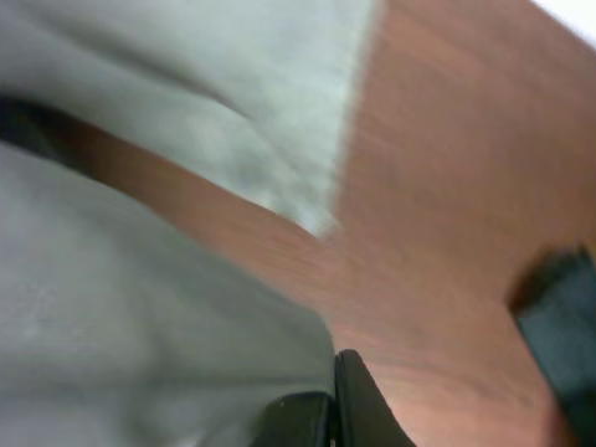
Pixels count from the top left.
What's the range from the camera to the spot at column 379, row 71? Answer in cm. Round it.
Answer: 34 centimeters, roughly.
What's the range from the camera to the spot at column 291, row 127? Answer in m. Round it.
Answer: 0.30 meters, roughly.
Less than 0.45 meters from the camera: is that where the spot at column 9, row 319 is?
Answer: yes
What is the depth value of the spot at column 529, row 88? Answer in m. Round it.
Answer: Somewhere near 0.41 meters.
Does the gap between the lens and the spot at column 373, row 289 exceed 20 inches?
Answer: no
